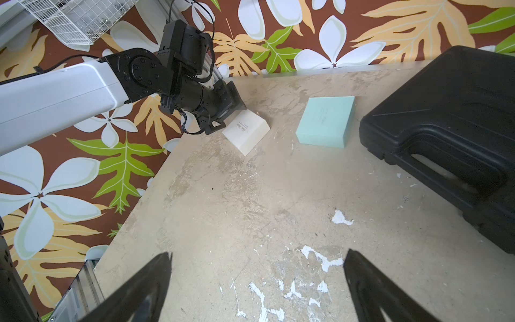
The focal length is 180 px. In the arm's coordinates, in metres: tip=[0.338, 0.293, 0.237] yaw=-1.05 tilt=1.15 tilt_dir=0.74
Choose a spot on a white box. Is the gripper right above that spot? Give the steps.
White box: at (247, 130)
Spot straight below the gripper: (326, 289)
Gap right in the picture ≈ -0.116 m
Gap up in the picture ≈ 0.304 m
Picture right, in the arm's axes = (cos(yaw), sin(yaw)) = (cos(-1.05), sin(-1.05)) = (0.498, -0.867)
Picture up, in the arm's axes = (-sin(yaw), cos(yaw)) = (0.867, 0.498)
Move = gap right × picture right + gap up × picture up = -0.116 × (0.498, -0.867) + 0.304 × (0.867, 0.498) = (0.206, 0.252) m
Target = tip + move = (0.338, 0.293) + (0.206, 0.252) = (0.544, 0.545) m
Length of the move = √(0.206² + 0.252²) = 0.325 m
Lined up (within 0.02 m)? 0.325 ≥ 0.02, so no
